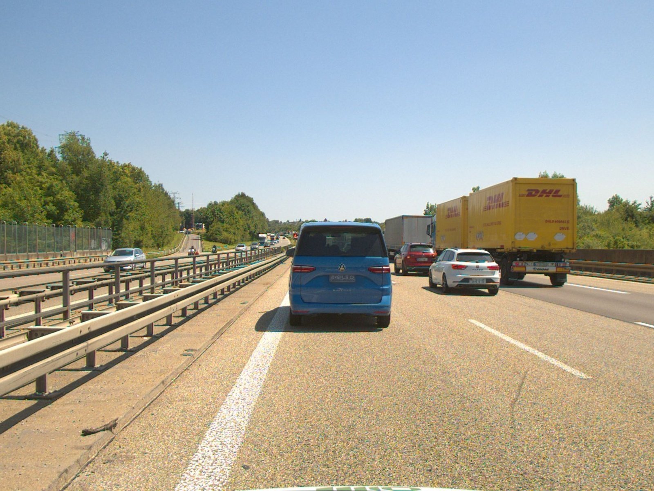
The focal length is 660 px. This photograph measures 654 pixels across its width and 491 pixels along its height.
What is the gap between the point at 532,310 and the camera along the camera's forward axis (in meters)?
15.6

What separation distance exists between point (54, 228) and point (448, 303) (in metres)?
53.0

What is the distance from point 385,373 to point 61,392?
354cm

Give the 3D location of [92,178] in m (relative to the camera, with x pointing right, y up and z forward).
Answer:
(-27.75, 7.51, 78.21)

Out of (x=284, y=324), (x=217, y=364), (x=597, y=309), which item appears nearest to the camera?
(x=217, y=364)

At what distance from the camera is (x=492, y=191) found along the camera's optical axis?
28.5 m

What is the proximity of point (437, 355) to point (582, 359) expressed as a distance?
197 cm

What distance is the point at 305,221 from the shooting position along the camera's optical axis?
12.0m

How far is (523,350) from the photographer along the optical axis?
9.66m

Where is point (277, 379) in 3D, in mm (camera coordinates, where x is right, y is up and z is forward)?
(-535, -1382, 7149)

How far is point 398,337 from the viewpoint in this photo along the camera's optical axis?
10.7 m

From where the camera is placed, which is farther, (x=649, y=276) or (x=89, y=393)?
(x=649, y=276)

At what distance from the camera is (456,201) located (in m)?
35.8

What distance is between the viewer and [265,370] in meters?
7.84

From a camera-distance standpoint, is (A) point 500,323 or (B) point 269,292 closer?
(A) point 500,323

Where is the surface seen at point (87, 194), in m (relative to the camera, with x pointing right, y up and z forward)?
(-28.22, 5.69, 77.97)

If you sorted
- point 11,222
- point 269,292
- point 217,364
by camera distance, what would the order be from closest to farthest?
point 217,364 < point 269,292 < point 11,222

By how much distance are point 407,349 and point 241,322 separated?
4.03 m

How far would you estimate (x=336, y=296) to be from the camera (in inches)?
448

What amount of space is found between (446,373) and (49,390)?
4297 millimetres

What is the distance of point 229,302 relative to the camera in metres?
15.6

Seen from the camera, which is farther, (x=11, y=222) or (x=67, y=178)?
(x=67, y=178)

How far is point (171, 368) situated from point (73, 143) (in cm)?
7718
